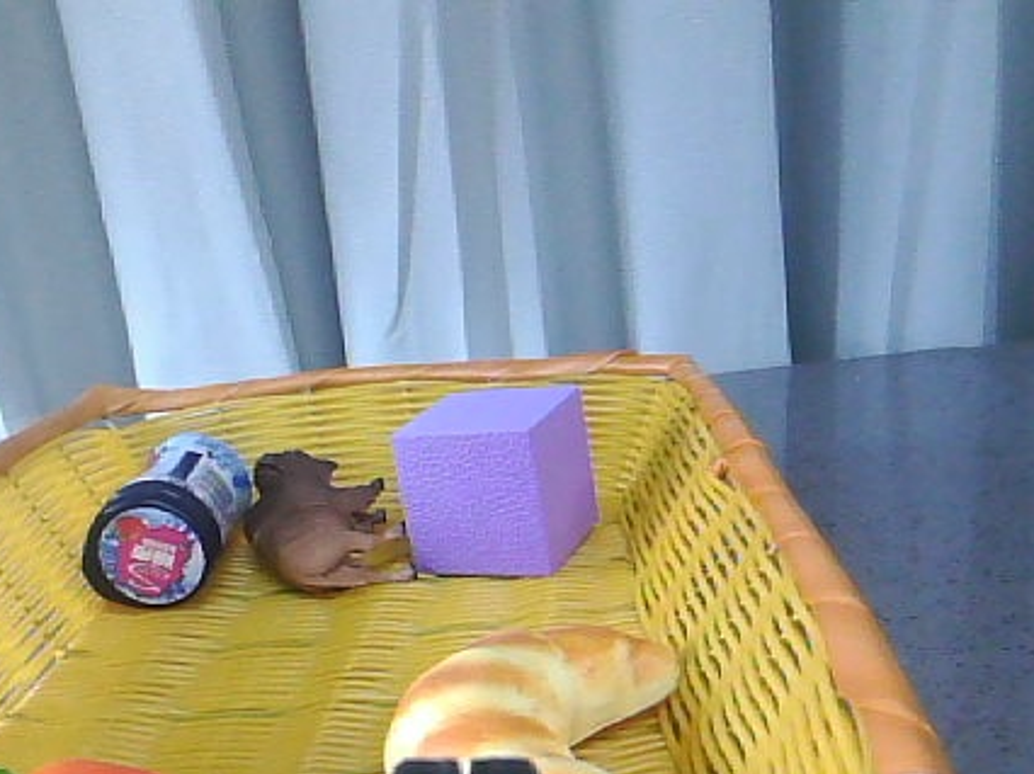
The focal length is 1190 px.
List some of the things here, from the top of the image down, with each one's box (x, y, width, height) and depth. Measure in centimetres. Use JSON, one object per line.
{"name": "purple cube", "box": [393, 383, 207, 194], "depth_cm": 45.1}
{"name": "brown animal figurine", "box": [245, 449, 170, 143], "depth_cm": 47.2}

